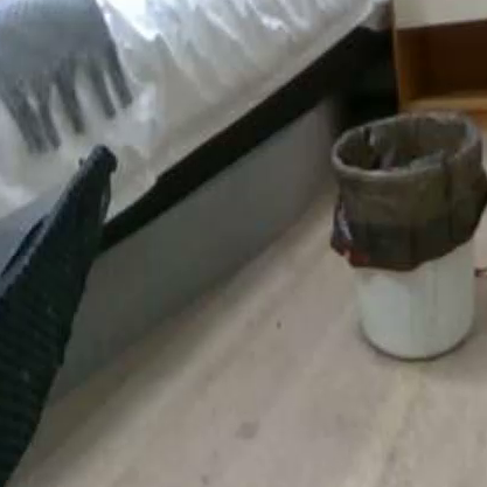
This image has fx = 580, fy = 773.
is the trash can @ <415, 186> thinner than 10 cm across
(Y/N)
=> N
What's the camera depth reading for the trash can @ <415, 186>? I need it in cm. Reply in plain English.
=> It's roughly 85.0 cm from the lens.
